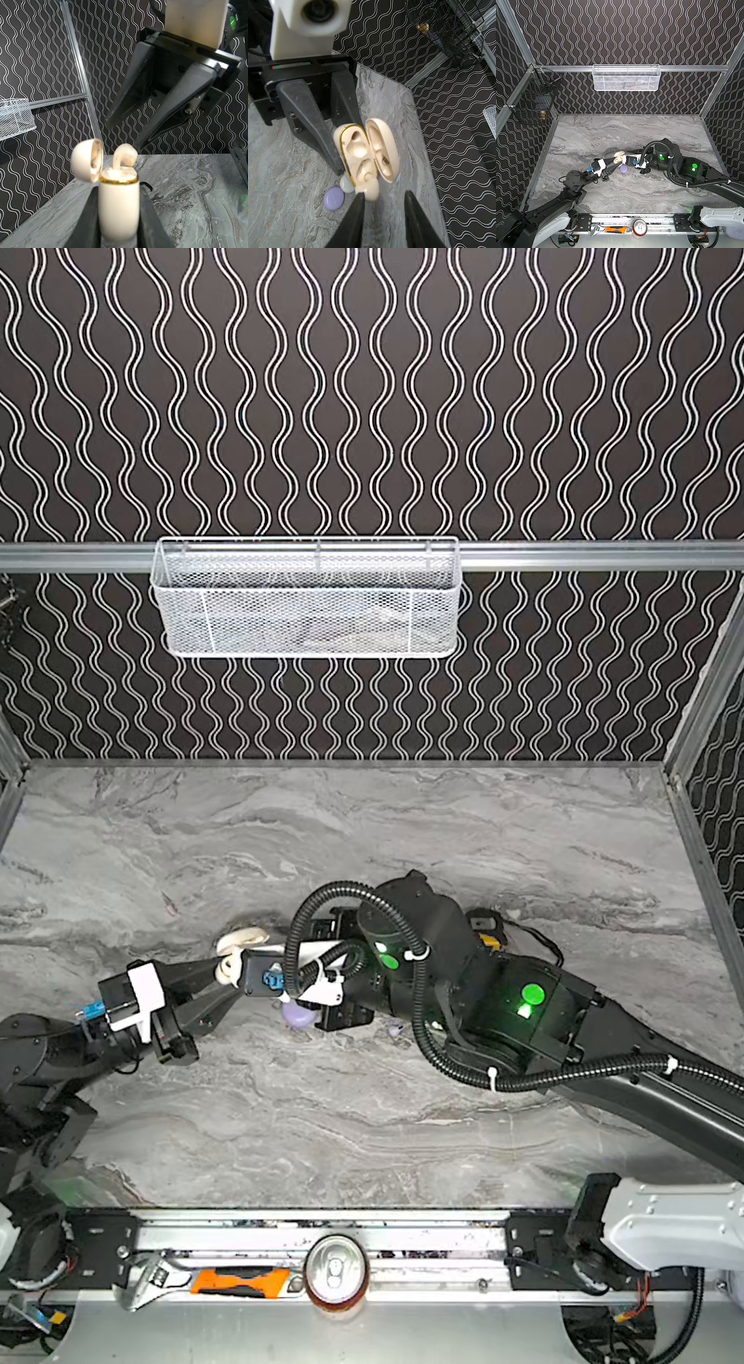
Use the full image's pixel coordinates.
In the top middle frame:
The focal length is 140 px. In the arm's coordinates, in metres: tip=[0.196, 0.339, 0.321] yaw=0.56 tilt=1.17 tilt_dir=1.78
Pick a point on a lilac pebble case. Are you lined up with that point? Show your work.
Lilac pebble case: pixel (334, 198)
Where the gripper would land if lowered straight down: (374, 200)
Error right in the image ≈ 0.081 m, after correcting for the viewing angle (in raw pixels, the point is left of the landing spot)
Error up in the image ≈ 0.027 m
Image right, in the arm's axes = (cos(yaw), sin(yaw)) = (cos(0.56), sin(0.56)) = (0.847, 0.531)
Image up, in the arm's axes = (-sin(yaw), cos(yaw)) = (-0.531, 0.847)
Move = error right · image right + error up · image up = 0.081 · (0.847, 0.531) + 0.027 · (-0.531, 0.847) = (0.054, 0.066) m
Goal = tip + move = (0.196, 0.339) + (0.054, 0.066) = (0.250, 0.405) m
Distance to move = √(0.054² + 0.066²) = 0.085 m
Lined up (within 0.02 m)? 0.085 ≥ 0.02, so no
